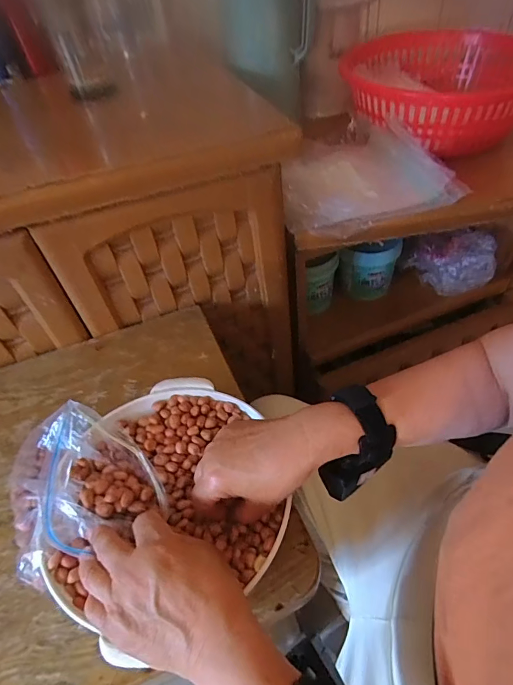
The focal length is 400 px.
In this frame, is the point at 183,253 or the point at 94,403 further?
the point at 183,253

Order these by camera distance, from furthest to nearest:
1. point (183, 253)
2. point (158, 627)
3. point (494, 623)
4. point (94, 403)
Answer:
point (183, 253) > point (94, 403) > point (158, 627) > point (494, 623)

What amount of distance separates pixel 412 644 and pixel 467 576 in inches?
4.79

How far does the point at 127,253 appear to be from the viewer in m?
0.524

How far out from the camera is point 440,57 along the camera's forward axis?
91.9 cm

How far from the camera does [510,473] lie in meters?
0.225

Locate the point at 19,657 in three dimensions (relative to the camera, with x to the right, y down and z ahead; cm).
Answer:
(-18.9, 25.6, 31.6)

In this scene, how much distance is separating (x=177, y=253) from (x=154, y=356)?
0.451ft

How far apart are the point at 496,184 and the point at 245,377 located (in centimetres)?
53.2

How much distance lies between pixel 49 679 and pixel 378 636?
0.277m

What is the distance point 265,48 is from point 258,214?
1.113 feet

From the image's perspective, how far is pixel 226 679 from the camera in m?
0.227

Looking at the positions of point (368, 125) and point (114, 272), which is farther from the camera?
point (368, 125)

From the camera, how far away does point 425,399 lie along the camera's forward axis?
0.327 meters

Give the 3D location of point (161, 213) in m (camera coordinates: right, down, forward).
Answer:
(-0.106, -0.145, 0.500)

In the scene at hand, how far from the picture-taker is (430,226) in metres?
0.625

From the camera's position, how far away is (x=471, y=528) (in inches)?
9.37

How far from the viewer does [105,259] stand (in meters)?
0.517

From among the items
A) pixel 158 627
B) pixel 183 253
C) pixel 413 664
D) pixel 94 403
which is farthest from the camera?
pixel 183 253

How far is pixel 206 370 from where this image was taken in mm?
514

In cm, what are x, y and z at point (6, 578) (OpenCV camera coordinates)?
(-22.1, 21.5, 36.1)

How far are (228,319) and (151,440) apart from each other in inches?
11.03
